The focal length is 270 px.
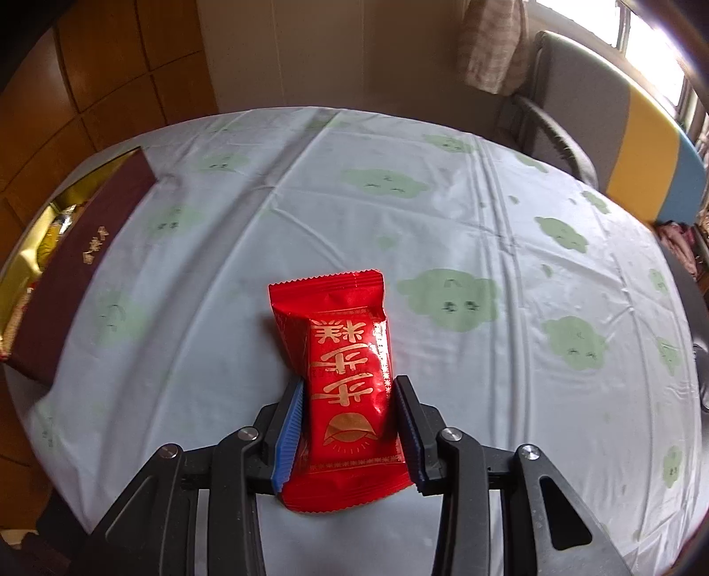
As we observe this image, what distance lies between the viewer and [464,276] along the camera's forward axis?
0.17 m

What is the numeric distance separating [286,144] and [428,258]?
0.21 metres

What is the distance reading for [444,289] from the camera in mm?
161

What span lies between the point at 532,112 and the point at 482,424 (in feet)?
2.96

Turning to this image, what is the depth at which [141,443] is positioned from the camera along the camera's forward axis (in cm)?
10.6

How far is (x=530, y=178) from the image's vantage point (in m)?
0.24

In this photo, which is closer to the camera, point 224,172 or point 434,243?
point 434,243

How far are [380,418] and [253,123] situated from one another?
39.6 centimetres

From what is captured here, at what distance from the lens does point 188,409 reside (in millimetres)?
119

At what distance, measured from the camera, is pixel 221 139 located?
11.08 inches

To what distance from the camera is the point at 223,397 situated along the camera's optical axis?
0.405ft

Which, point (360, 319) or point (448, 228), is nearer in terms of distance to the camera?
point (360, 319)

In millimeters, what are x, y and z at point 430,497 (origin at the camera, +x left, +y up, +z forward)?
(-38, -87, 100)

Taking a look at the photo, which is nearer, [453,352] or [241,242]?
[453,352]

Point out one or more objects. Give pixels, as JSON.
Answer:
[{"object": "curtain", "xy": [492, 44]}]

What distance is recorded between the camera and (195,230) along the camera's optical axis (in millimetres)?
189

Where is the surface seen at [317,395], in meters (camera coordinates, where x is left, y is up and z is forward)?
(0.012, -0.035, 0.106)

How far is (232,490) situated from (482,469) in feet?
0.21
